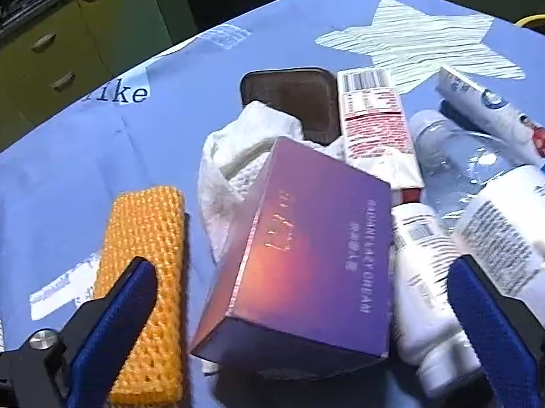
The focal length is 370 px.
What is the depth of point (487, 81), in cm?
29.4
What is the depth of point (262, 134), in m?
0.22
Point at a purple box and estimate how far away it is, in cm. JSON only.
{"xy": [299, 301], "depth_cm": 10.3}
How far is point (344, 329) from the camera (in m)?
0.10
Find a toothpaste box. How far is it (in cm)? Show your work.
Location: (379, 146)
Opposite edges: (344, 145), (408, 129)
Apparent span = sqrt((408 - 344)^2 + (145 - 129)^2) = 66 px
Real span: about 3.6 cm
Distance from the camera = focal length * real span / apparent span = 370 * 3.6 / 66 = 20.2 cm
